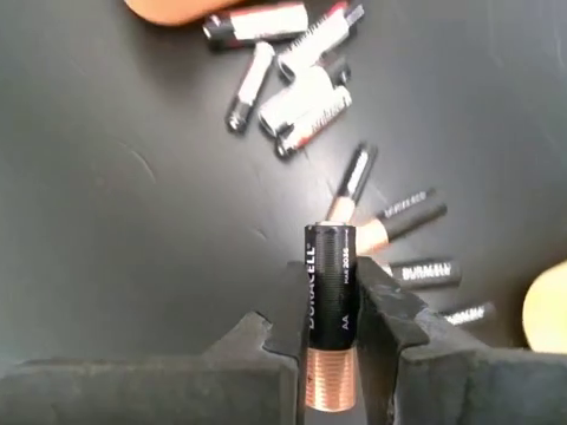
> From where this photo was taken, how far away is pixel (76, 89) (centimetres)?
Roughly 19.7 cm.
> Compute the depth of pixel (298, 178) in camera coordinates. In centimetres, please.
Roughly 19.6 cm.
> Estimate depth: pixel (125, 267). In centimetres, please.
Roughly 18.4 cm.
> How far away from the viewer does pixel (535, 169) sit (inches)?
Roughly 8.2 in.
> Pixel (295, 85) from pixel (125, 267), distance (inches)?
Roughly 4.8 in.
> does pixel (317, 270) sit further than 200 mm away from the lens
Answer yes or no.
No.
